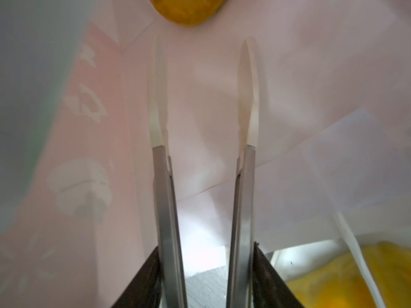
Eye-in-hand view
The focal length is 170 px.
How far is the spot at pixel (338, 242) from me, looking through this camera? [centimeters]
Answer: 13.1 cm
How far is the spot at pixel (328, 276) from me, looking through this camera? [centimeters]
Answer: 11.9 cm
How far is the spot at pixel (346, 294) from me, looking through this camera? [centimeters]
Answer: 10.4 cm
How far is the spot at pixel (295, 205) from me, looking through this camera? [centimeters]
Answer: 14.3 cm
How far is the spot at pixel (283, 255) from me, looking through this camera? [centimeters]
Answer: 14.5 cm
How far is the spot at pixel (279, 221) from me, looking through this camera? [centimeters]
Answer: 14.8 cm
